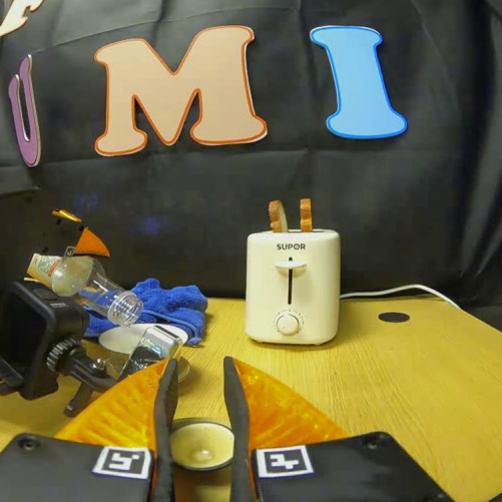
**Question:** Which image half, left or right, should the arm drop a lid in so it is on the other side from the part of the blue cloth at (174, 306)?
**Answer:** right

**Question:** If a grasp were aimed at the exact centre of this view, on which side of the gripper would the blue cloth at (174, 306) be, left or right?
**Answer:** left

